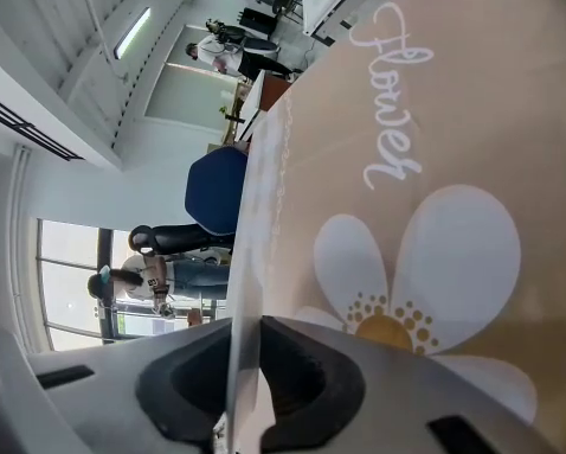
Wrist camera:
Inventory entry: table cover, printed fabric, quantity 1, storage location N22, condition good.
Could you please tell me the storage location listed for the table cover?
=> Location N22
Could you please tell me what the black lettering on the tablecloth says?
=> The lettering is white; it says "Flower".
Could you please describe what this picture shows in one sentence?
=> A sideways view from a gripper with black jaws shows a table covered with a beige flower-print cloth, with a blue chair and two people in the room beyond.
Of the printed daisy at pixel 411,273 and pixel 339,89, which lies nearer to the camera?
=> the printed daisy at pixel 411,273
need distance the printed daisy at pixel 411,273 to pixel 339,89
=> 6.4 inches
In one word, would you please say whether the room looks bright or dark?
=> Bright
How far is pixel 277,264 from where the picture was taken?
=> 8.4 inches
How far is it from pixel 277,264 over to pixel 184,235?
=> 36.3 inches
